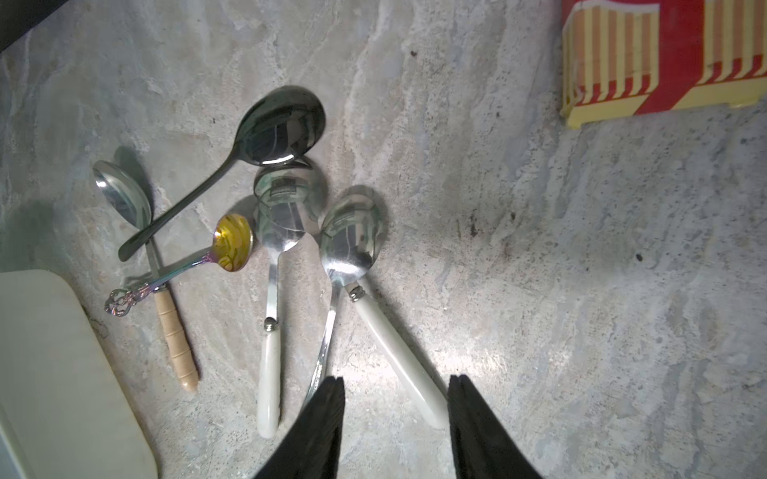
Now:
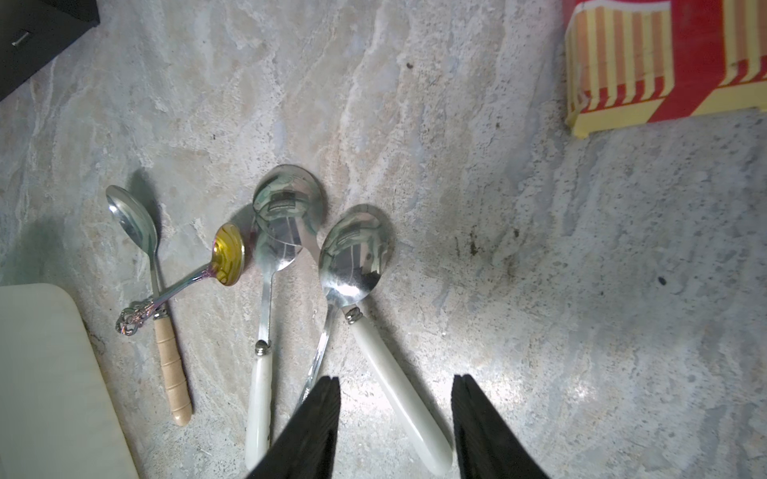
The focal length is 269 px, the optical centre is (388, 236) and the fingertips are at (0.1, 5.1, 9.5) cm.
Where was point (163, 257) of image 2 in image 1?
[164, 241]
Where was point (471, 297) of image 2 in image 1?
[471, 275]
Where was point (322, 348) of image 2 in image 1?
[330, 325]
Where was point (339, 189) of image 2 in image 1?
[345, 174]
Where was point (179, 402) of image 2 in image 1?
[185, 370]
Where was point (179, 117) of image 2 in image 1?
[174, 99]
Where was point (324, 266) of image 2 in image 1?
[323, 246]
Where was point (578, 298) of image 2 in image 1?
[566, 274]
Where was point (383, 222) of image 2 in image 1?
[378, 204]
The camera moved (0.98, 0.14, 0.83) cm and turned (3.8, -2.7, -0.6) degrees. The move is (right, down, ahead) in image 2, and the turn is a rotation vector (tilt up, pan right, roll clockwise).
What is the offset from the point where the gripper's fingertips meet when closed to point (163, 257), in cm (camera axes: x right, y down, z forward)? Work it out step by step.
Match in image 1: (164, 241)
Lens distortion: small
Without the rotation = (164, 241) rotated by (-3.8, 2.7, 0.6) degrees = (184, 256)
Parallax in x = 184 - 163 = 21 px
Pixels from centre = 184 - 388 = -204 px
Depth = (focal length * move right - pixels from centre * move ahead) / parallax = (269 * 0.98 - (-204) * 0.83) / 21 = (263.62 - (-169.32)) / 21 = 432.94 / 21 = 20.6 cm
Right of the camera = (x - centre x) * depth / focal length = (163 - 388) * 20.6 / 269 = -17.2 cm
Down from the camera = (y - centre y) * depth / focal length = (257 - 236) * 20.6 / 269 = 1.6 cm
Offset = (right, down, depth) - fingertips = (-17.2, 1.6, 20.6) - (0.1, 5.1, 9.5) = (-17.3, -3.5, 11.1) cm
If I closed now, would that point be between the fingertips? no
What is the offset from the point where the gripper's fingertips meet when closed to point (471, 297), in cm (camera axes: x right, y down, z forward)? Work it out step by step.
Match in image 1: (471, 275)
Lens distortion: small
Without the rotation = (471, 275) rotated by (-3.8, 2.7, 0.6) degrees = (486, 295)
Parallax in x = 486 - 471 = 15 px
Pixels from centre = 486 - 388 = 98 px
Depth = (focal length * move right - pixels from centre * move ahead) / parallax = (269 * 0.98 - 98 * 0.83) / 15 = (263.62 - 81.34) / 15 = 182.28 / 15 = 12.2 cm
Right of the camera ≈ 3.8 cm
Down from the camera ≈ 2.6 cm
Offset = (right, down, depth) - fingertips = (3.8, 2.6, 12.2) - (0.1, 5.1, 9.5) = (3.7, -2.5, 2.7) cm
If I closed now, would that point be between the fingertips? no
